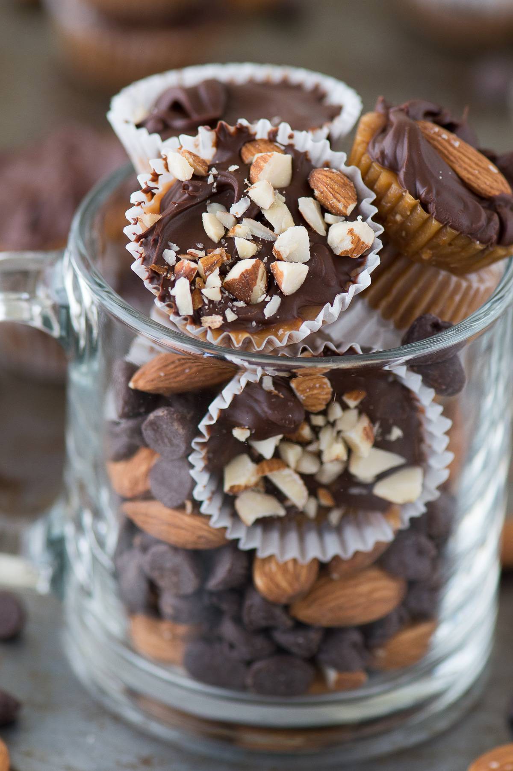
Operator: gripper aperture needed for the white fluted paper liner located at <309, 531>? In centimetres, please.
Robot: ~4.7 centimeters
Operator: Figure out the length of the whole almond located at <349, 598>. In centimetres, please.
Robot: ~2.2 centimeters
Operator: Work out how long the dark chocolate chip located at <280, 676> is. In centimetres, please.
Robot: ~1.3 centimeters
